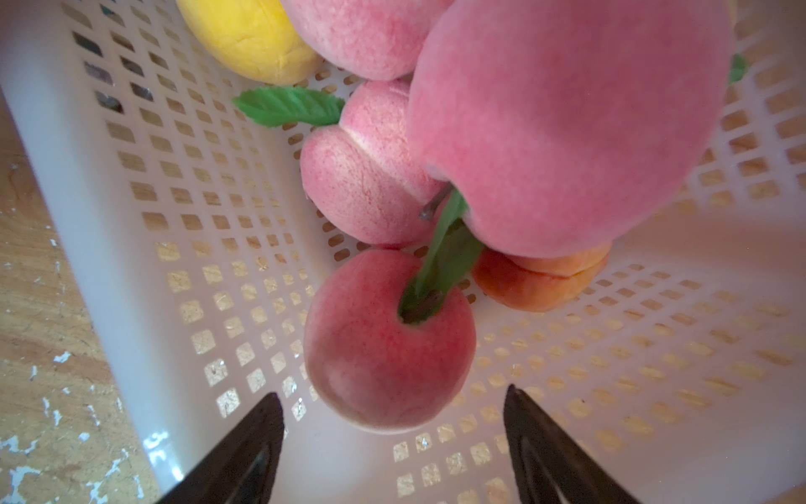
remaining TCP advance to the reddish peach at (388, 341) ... 1.2 cm
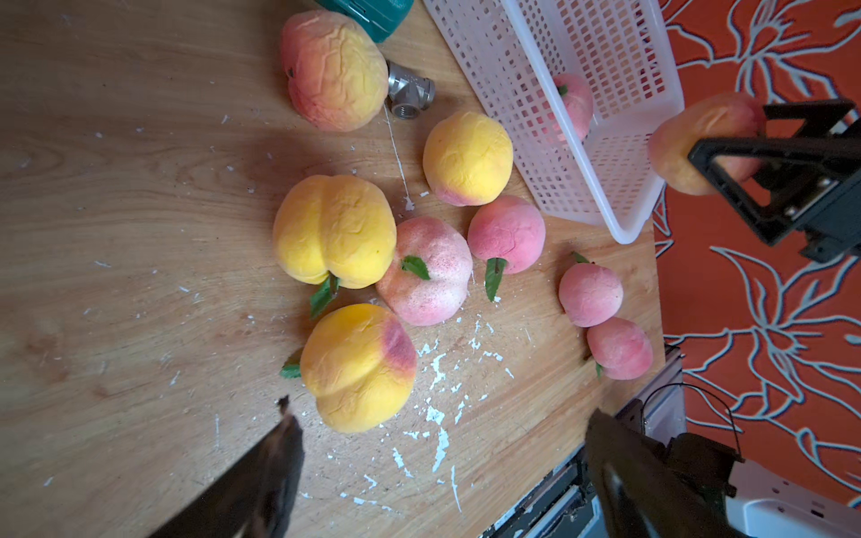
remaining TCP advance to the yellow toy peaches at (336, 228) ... 10.3 cm
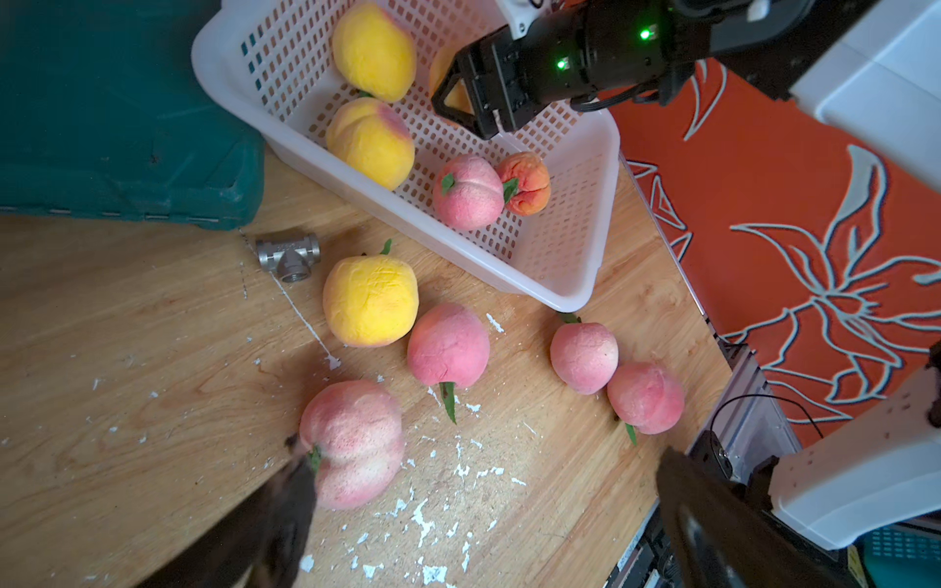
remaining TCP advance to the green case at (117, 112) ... 17.8 cm
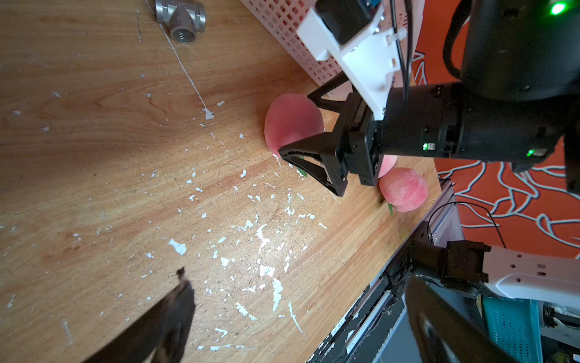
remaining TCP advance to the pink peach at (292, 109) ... 17.7 cm
